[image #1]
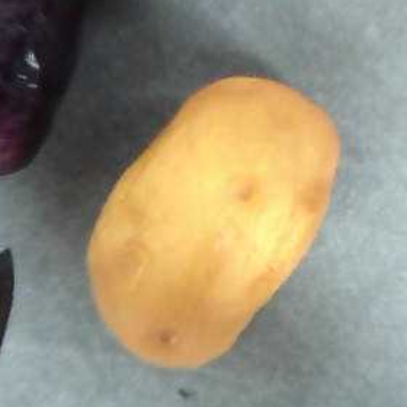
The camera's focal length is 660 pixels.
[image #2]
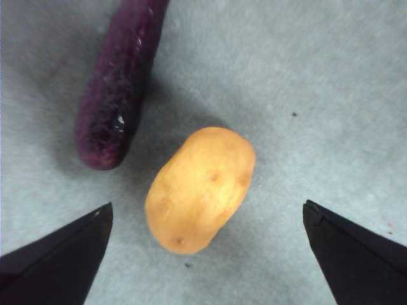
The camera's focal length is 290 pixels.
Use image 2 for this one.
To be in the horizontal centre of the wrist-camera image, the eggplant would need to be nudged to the right.
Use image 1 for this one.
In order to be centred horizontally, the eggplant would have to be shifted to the right.
